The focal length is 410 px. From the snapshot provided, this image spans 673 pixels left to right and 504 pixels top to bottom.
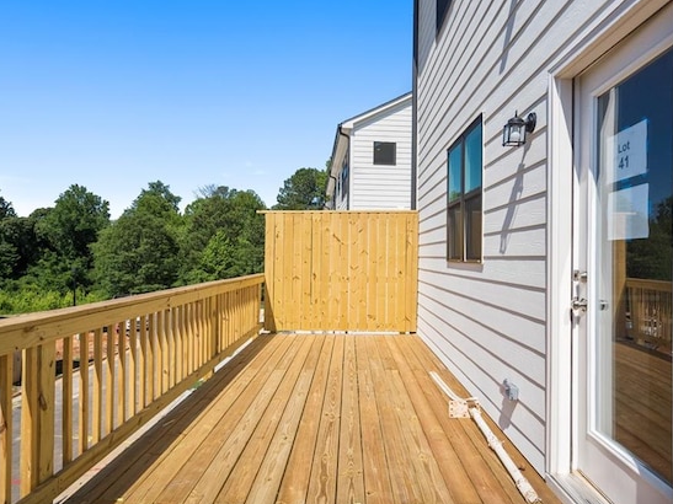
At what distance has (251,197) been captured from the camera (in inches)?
1493

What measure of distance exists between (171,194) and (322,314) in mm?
50921

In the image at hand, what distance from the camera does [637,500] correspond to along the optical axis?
4.97ft

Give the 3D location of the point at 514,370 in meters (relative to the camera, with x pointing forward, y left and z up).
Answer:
(2.46, -1.08, -0.72)

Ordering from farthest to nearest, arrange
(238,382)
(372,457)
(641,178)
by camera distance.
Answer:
(238,382) > (372,457) > (641,178)

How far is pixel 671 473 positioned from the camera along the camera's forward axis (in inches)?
54.7

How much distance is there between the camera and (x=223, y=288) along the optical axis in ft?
13.8

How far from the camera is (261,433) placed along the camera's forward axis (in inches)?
105

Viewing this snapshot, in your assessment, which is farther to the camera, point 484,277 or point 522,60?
point 484,277

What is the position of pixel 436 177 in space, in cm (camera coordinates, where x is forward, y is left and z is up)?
(481, -117, 88)

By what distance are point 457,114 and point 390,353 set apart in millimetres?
2753

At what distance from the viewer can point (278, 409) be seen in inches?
121

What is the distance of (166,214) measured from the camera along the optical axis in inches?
1654

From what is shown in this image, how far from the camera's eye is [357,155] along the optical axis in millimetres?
9955

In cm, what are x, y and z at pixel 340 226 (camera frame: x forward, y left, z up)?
(604, -6, 37)

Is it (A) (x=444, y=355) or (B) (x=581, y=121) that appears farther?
(A) (x=444, y=355)

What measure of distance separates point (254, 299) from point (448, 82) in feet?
11.9

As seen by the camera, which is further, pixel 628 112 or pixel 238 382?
pixel 238 382

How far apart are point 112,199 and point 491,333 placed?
51.0 m

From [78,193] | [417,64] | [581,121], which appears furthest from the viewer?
[78,193]

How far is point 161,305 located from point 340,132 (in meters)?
8.30

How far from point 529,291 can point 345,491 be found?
1.42 metres

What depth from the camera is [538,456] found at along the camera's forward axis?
83.3 inches
